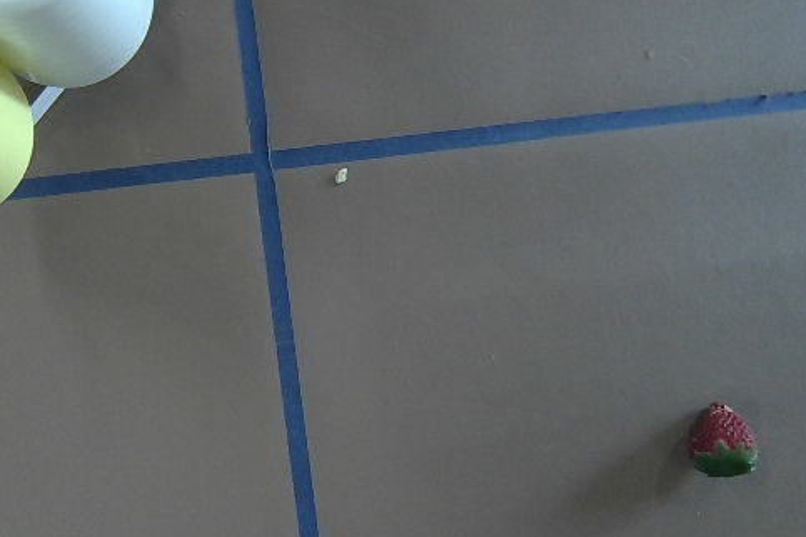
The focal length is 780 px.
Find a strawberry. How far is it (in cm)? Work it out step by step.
Position in the image: (723, 446)
Edges: (722, 404), (722, 476)
Size in the image = 476 − 404 = 72 px
True size ≈ 3.6 cm
Distance = focal length × true size / size in the image = 780 × 3.6 / 72 = 39.0 cm
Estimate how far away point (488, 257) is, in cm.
39.7
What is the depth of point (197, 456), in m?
0.391
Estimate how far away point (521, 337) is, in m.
0.398
